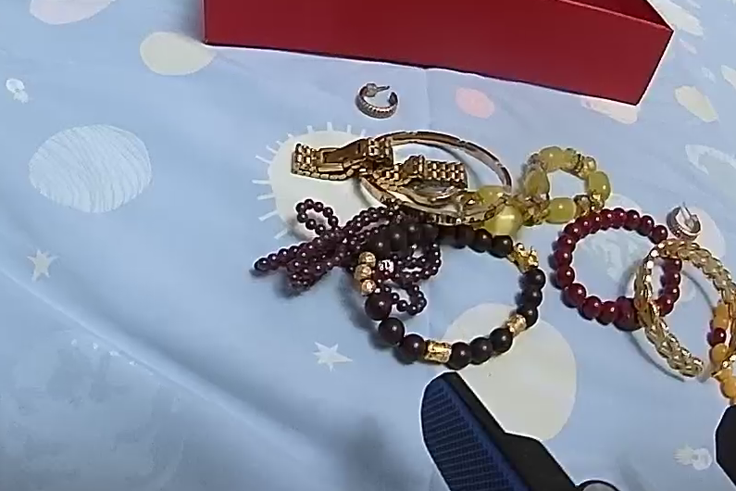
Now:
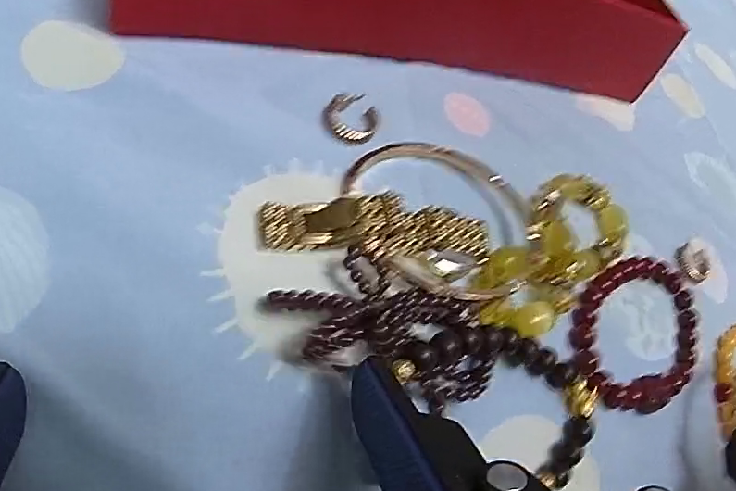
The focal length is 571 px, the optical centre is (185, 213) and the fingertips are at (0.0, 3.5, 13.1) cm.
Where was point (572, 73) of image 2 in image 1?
[577, 77]
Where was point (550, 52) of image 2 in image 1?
[555, 58]
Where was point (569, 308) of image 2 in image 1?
[549, 237]
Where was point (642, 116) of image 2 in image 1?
[647, 115]
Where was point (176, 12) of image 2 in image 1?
[251, 25]
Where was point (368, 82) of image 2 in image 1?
[396, 78]
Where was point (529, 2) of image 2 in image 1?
[534, 14]
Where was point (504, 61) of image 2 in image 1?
[514, 67]
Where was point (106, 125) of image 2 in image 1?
[197, 96]
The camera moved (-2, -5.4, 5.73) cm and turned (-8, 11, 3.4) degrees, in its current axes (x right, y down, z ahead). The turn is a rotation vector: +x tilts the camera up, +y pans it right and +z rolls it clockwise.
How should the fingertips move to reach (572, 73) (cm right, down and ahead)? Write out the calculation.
In image 1: (577, 77)
Lens distortion: significant, but it mostly cancels in the depth
With the camera's turn undone = (577, 77) rotated by (8, -11, -3.4) degrees = (436, -11)
Shift in x = 436 - 572 = -136 px
Pixels from centre = 436 - 185 = 251 px
Depth = (focal length * move right - pixels from centre * move ahead) / shift = (571 * (-2) - 251 * 5.73) / (-136) = (-1142 - 1438.23) / (-136) = -2580.23 / (-136) = 19.0 cm
Right of the camera ~ 15.9 cm
Down from the camera ~ -5.7 cm
From the fingertips = (right, down, depth) - fingertips = (15.9, -5.7, 19.0) - (0.0, 3.5, 13.1) = (15.9, -9.2, 5.9) cm
Between the fingers? no
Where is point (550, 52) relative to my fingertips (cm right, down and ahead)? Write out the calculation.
In image 1: (555, 58)
Lens distortion: significant, but it mostly cancels in the depth
With the camera's turn undone = (555, 58) rotated by (8, -11, -3.4) degrees = (417, -30)
Shift in x = 417 - 550 = -133 px
Pixels from centre = 417 - 185 = 232 px
Depth = (focal length * move right - pixels from centre * move ahead) / shift = (571 * (-2) - 232 * 5.73) / (-133) = (-1142 - 1329.36) / (-133) = -2471.36 / (-133) = 18.6 cm
Right of the camera ~ 14.4 cm
Down from the camera ~ -6.4 cm
From the fingertips = (right, down, depth) - fingertips = (14.4, -6.4, 18.6) - (0.0, 3.5, 13.1) = (14.4, -9.9, 5.5) cm
Between the fingers? no
